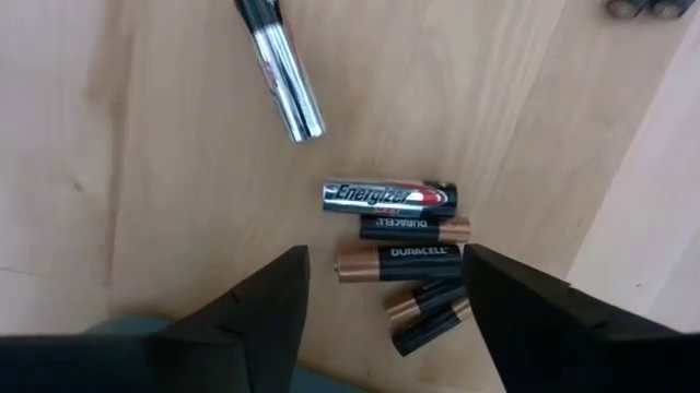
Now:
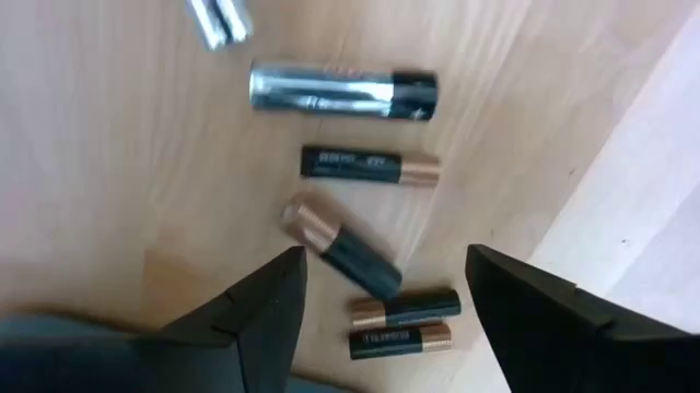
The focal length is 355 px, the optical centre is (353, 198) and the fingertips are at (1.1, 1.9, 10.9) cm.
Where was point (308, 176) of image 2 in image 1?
[364, 238]
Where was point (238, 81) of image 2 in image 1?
[311, 166]
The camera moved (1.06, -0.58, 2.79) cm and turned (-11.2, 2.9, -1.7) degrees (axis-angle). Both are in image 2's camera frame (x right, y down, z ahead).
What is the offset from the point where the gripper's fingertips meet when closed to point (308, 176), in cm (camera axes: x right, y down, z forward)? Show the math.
Match in image 1: (364, 238)
Lens distortion: small
Without the rotation = (364, 238) rotated by (11.2, -2.9, 1.7) degrees = (346, 168)
Disparity in x = 346 - 308 = 38 px
Pixels from centre = 346 - 353 = -7 px
Depth = (focal length × move right - pixels from centre × move ahead) / disparity = (355 × 1.06 - (-7) × 2.79) / 38 = (376.3 - (-19.53)) / 38 = 395.83 / 38 = 10.4 cm
Right of the camera = (x - centre x) × depth / focal length = (308 - 353) × 10.4 / 355 = -1.3 cm
Down from the camera = (y - centre y) × depth / focal length = (176 - 198) × 10.4 / 355 = -0.6 cm
From the fingertips = (right, down, depth) - fingertips = (-1.3, -0.6, 10.4) - (1.1, 1.9, 10.9) = (-2.4, -2.5, -0.5) cm
Between the fingers? no
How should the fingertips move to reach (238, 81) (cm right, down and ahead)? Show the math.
Match in image 1: (311, 166)
Lens distortion: small
Without the rotation = (311, 166) rotated by (11.2, -2.9, 1.7) degrees = (293, 92)
Disparity in x = 293 - 238 = 55 px
Pixels from centre = 293 - 353 = -60 px
Depth = (focal length × move right - pixels from centre × move ahead) / disparity = (355 × 1.06 - (-60) × 2.79) / 55 = (376.3 - (-167.4)) / 55 = 543.7 / 55 = 9.9 cm
Right of the camera = (x - centre x) × depth / focal length = (238 - 353) × 9.9 / 355 = -3.2 cm
Down from the camera = (y - centre y) × depth / focal length = (81 - 198) × 9.9 / 355 = -3.3 cm
From the fingertips = (right, down, depth) - fingertips = (-3.2, -3.3, 9.9) - (1.1, 1.9, 10.9) = (-4.3, -5.2, -1.0) cm
Between the fingers? no
